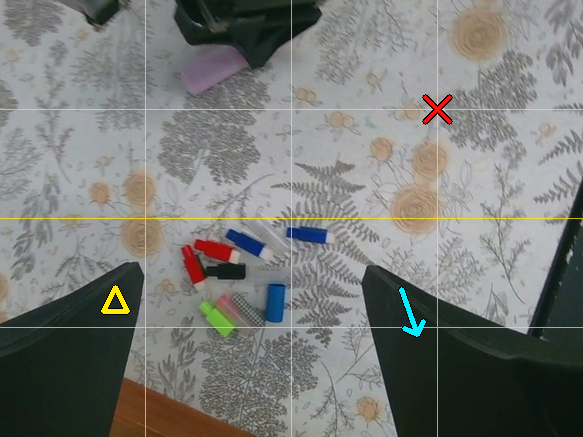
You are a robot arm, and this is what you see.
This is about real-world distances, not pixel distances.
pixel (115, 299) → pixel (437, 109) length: 294 millimetres
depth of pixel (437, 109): 327 millimetres
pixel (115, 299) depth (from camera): 117 millimetres
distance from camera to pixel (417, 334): 103 millimetres
